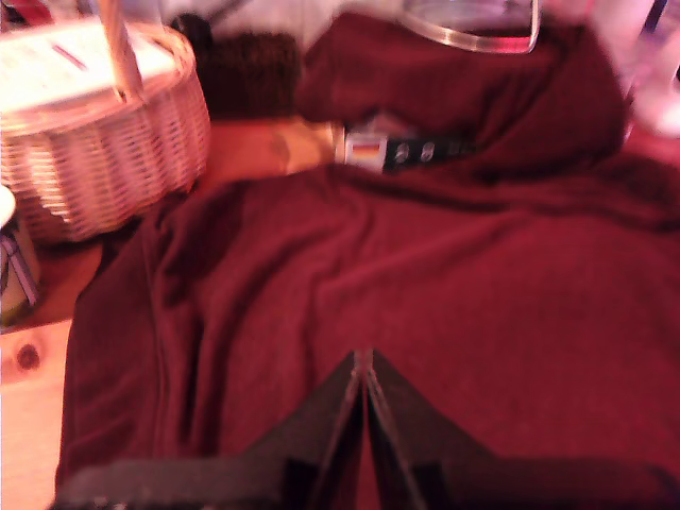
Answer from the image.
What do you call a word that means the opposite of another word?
An antonym
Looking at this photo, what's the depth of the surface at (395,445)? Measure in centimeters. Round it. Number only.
8
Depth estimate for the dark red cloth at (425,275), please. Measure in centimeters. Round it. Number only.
40
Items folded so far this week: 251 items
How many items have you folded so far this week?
I have folded 251 items so far this week.
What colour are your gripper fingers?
My gripper fingers look black or dark grey.
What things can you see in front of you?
I can see a wicker basket, a dark red cloth, a wooden surface, a small flag label on a dark strip and the tips of my gripper.
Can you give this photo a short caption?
A dark red cloth lies spread over a wooden surface beside a wicker basket.
